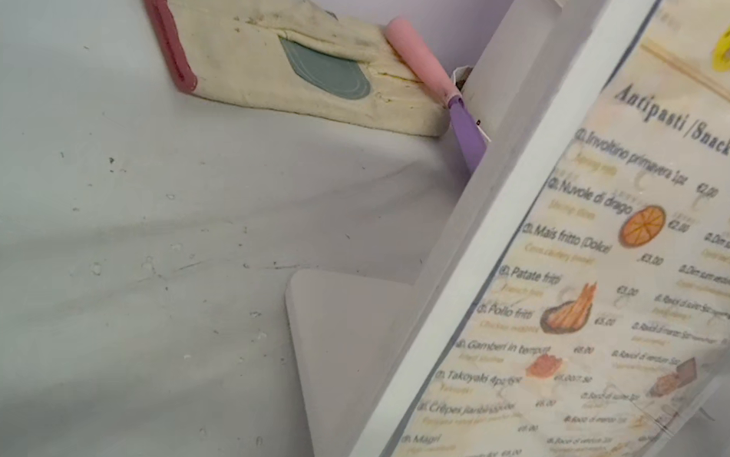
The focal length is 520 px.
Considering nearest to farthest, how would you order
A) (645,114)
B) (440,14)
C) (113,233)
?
(645,114) < (113,233) < (440,14)

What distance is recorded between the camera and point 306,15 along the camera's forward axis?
1.419 feet

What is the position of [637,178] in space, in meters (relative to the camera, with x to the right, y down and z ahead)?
(0.070, -0.012, 0.123)

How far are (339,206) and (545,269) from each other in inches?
8.15

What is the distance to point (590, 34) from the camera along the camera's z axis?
9.6 centimetres

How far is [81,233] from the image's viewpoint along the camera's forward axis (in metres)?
0.242

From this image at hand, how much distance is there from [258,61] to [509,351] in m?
0.291

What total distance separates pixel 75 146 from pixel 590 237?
0.242 metres

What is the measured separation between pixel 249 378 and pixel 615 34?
0.624 ft

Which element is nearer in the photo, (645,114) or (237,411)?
(645,114)

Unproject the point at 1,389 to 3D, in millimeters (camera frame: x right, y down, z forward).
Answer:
(-115, 49, 193)

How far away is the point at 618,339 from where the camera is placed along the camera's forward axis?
16.3 centimetres

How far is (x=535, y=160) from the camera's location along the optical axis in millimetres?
110

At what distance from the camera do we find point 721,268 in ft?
0.513

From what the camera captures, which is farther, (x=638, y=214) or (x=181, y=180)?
(x=181, y=180)

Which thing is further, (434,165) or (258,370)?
(434,165)

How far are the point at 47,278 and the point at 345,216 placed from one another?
15.0 centimetres

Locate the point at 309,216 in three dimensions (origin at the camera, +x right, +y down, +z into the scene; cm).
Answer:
(-2.9, -0.6, 31.1)

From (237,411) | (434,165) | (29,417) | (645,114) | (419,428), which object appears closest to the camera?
(645,114)

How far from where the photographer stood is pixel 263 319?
252 mm

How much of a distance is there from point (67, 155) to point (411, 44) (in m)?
0.295

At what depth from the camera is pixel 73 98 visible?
29.0 centimetres

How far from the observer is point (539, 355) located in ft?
0.509
